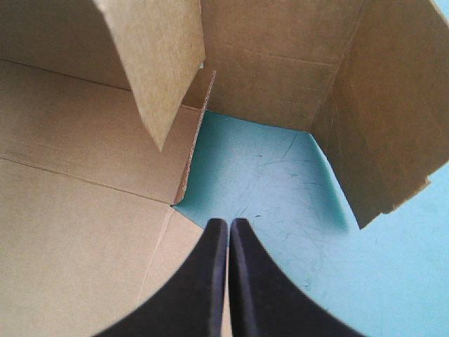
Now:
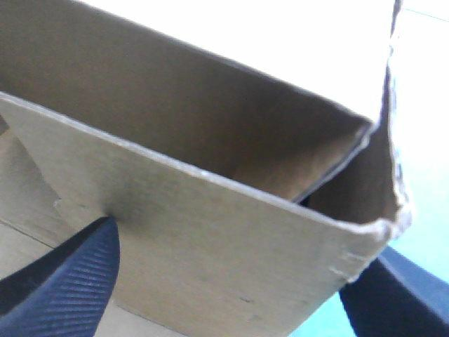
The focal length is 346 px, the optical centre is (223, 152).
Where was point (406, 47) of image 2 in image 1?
out of view
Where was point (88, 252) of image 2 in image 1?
on the gripper
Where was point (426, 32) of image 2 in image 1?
out of view
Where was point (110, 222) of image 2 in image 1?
on the gripper
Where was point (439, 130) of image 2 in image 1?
out of view
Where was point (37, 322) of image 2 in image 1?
on the gripper
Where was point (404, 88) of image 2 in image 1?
out of view
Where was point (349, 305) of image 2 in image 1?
on the gripper
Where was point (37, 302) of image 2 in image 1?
on the gripper
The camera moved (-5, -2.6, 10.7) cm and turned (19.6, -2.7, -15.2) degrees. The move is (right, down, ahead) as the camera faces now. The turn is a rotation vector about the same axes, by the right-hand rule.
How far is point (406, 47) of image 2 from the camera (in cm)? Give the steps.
In image 1: out of view, so can't triangulate
Depth by eye ~ 40.0 cm
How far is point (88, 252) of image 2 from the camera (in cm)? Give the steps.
In image 1: it moves with the camera, so can't triangulate
Depth by eye ~ 9.6 cm
